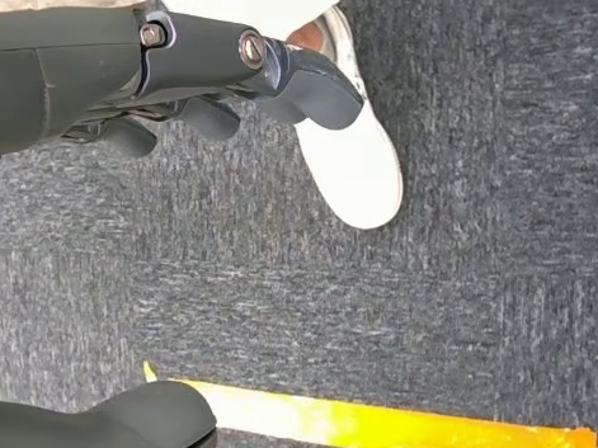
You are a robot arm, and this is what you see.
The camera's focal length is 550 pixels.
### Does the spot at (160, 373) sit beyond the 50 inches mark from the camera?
nope

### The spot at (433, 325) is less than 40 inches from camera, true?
yep

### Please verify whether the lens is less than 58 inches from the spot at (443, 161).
yep

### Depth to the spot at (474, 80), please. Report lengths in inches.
Estimated at 25.5 inches.

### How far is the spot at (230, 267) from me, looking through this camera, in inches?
The depth is 28.7 inches.

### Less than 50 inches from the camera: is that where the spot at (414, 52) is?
yep

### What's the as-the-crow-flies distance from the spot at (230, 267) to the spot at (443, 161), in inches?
Best guess: 11.5 inches.

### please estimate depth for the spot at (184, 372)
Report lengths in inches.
Roughly 29.7 inches.

